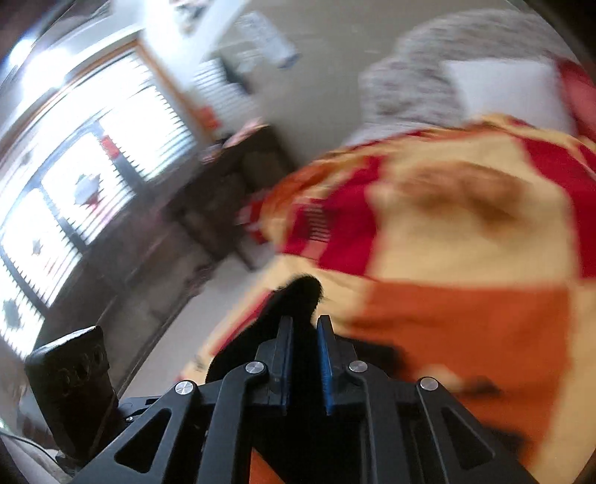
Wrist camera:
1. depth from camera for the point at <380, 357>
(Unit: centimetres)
16.5 cm.
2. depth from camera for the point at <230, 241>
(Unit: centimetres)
147.2 cm.
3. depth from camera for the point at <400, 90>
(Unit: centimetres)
59.5 cm.
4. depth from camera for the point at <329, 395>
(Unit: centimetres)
6.9 cm.
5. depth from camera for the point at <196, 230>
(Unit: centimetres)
199.7 cm.
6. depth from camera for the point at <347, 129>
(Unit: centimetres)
118.9 cm.
